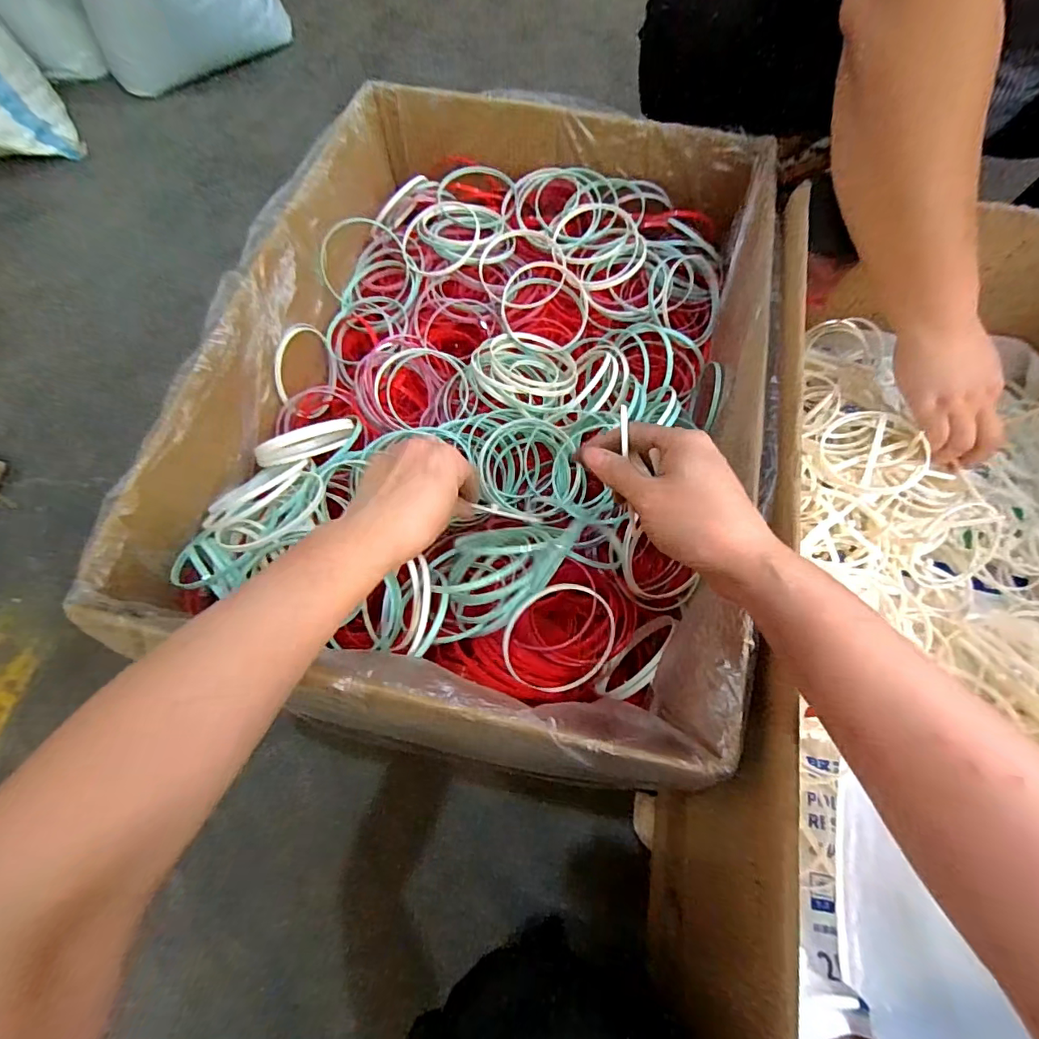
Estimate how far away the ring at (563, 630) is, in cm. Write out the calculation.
Opposite edges: (561, 572), (561, 701)
Real span ~ 9.9 cm
Apparent span = 701 - 572 = 129 px
Focal length ~ 500 px
Distance from the camera = focal length * real span / apparent span = 500 * 9.9 / 129 = 38.4 cm
